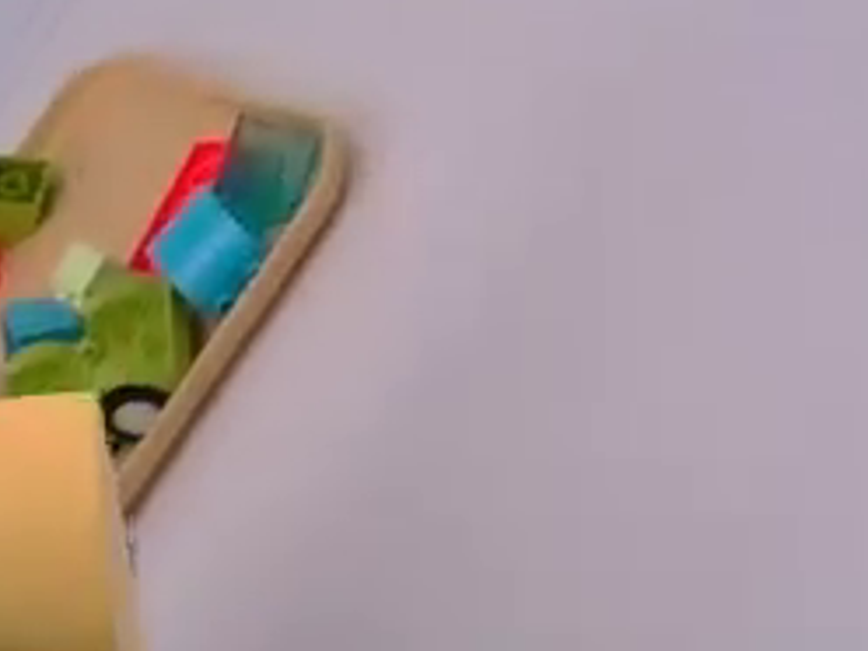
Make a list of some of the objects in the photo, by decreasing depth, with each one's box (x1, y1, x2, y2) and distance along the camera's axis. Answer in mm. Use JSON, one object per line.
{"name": "blue toy block", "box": [0, 298, 84, 360], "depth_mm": 553}
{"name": "red toy block", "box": [130, 140, 228, 273], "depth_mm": 546}
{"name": "green toy block", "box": [49, 242, 112, 308], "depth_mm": 538}
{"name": "green toy block", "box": [4, 343, 98, 396], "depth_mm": 532}
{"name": "teal toy block", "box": [214, 112, 322, 238], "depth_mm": 504}
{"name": "green toy block", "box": [84, 270, 196, 396], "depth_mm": 496}
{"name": "blue toy block", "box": [150, 189, 266, 315], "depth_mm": 489}

